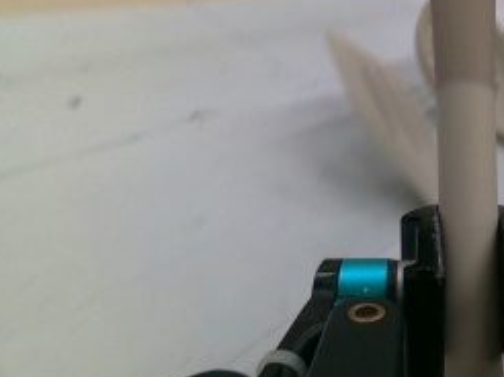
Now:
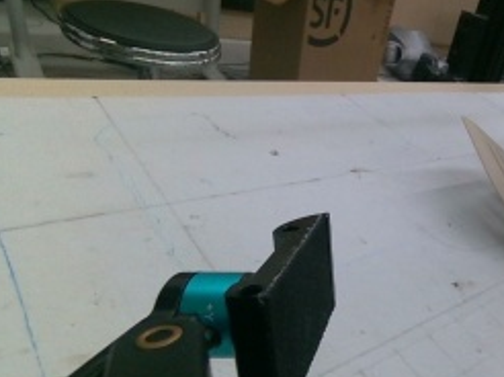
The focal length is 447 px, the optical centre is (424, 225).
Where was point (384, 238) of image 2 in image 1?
[230, 212]
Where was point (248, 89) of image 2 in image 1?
[40, 2]
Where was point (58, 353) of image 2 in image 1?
out of view
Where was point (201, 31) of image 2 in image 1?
out of view
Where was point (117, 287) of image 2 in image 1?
out of view
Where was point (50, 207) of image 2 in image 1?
out of view
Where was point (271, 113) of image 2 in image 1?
[75, 40]
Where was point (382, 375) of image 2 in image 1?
out of view
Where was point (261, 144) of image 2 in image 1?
[55, 91]
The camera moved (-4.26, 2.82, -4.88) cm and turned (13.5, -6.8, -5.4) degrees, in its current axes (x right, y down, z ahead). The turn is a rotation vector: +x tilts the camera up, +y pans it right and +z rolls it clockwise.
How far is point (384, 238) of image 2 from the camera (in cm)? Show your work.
Same point in image 1: (230, 212)
Lens distortion: small
With the camera's turn undone = (230, 212) rotated by (-13.5, 6.8, 5.4) degrees = (285, 301)
Shift in x = 285 - 384 = -99 px
Pixels from centre = 285 - 424 = -139 px
Depth = (focal length * move right - pixels from centre * move ahead) / shift = (447 * (-4.26) - (-139) * (-4.88)) / (-99) = (-1904.22 - 678.32) / (-99) = -2582.54 / (-99) = 26.1 cm
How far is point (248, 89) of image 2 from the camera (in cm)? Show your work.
Same point in image 1: (40, 2)
Lens distortion: small
With the camera's turn undone = (40, 2) rotated by (-13.5, 6.8, 5.4) degrees = (165, 107)
Shift in x = 165 - 248 = -83 px
Pixels from centre = 165 - 424 = -259 px
Depth = (focal length * move right - pixels from centre * move ahead) / shift = (447 * (-4.26) - (-259) * (-4.88)) / (-83) = (-1904.22 - 1263.92) / (-83) = -3168.14 / (-83) = 38.2 cm
